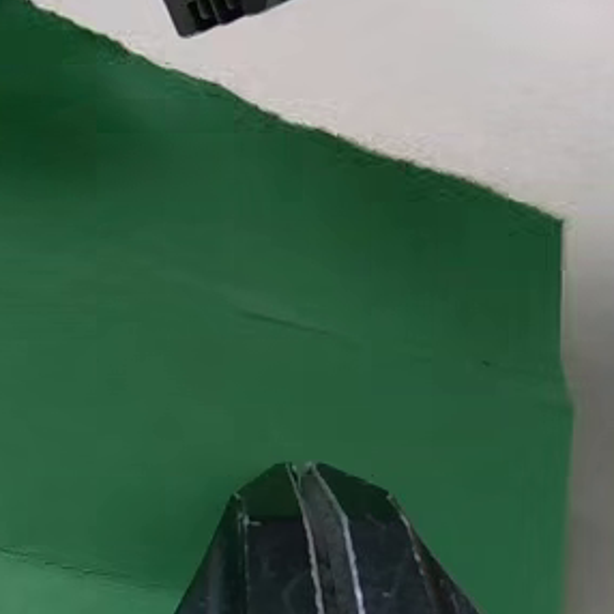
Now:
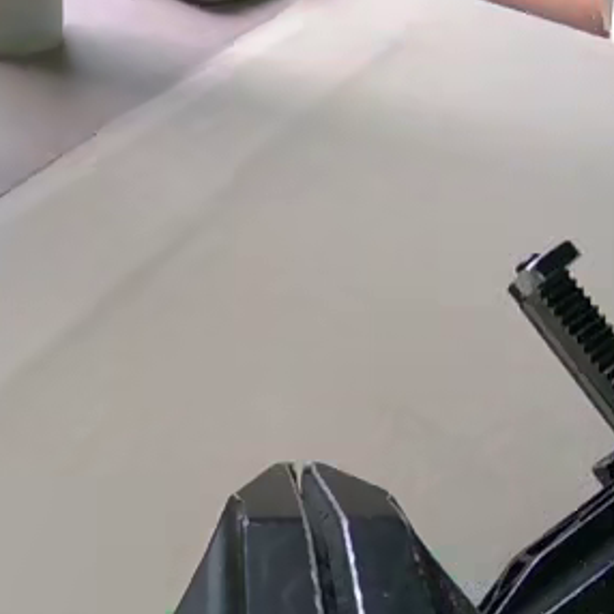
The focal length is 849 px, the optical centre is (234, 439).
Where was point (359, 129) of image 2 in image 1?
out of view
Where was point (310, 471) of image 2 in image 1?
on the gripper
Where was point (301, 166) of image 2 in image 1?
out of view
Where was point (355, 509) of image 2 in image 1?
on the gripper
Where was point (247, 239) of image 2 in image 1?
out of view
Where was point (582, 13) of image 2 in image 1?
out of view
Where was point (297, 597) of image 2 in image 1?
on the gripper
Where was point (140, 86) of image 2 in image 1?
out of view
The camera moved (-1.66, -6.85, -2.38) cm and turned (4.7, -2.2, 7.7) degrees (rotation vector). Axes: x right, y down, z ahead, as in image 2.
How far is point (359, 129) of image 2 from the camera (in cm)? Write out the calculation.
Same point in image 1: out of view, so can't triangulate
Estimated depth ≈ 35.6 cm
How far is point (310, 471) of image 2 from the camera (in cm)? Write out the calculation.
Same point in image 1: it moves with the camera, so can't triangulate
Estimated depth ≈ 8.9 cm
